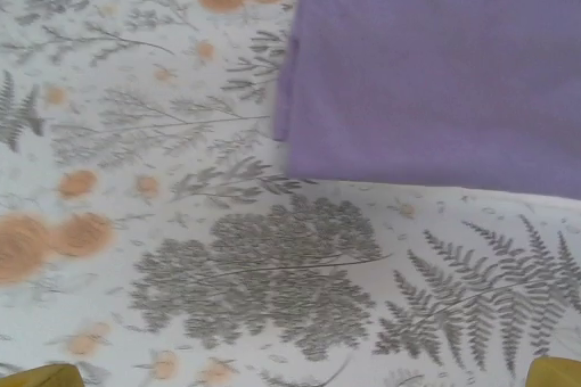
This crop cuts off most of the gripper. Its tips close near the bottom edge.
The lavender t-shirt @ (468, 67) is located 28.2 centimetres from the end effector's fingertips.
